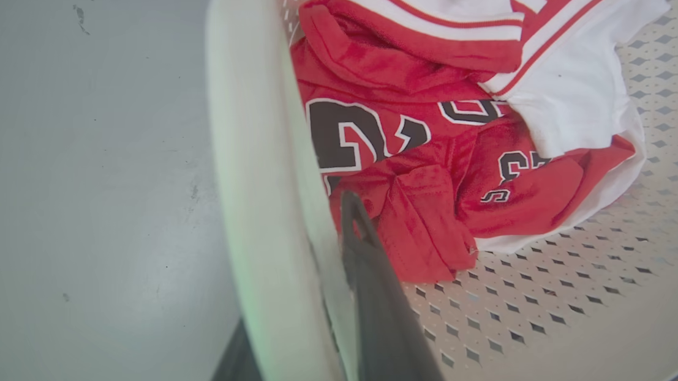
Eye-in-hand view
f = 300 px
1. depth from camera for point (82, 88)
41.7 centimetres.
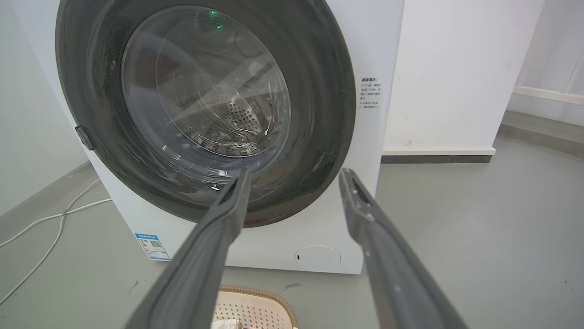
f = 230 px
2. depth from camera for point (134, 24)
33.6 centimetres.
